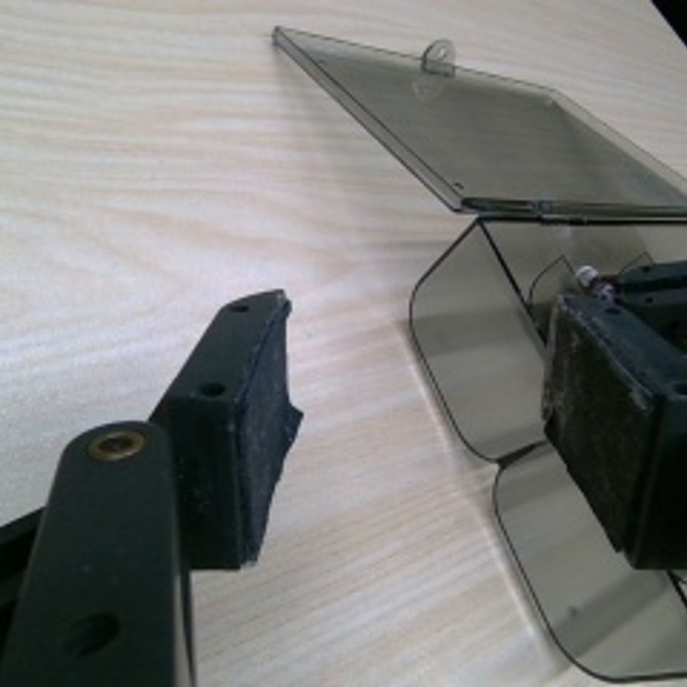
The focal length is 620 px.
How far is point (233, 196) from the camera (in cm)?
19.0
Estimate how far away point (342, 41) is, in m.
0.260
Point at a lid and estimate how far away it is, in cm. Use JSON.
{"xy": [447, 118], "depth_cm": 27.8}
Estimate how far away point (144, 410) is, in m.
0.143
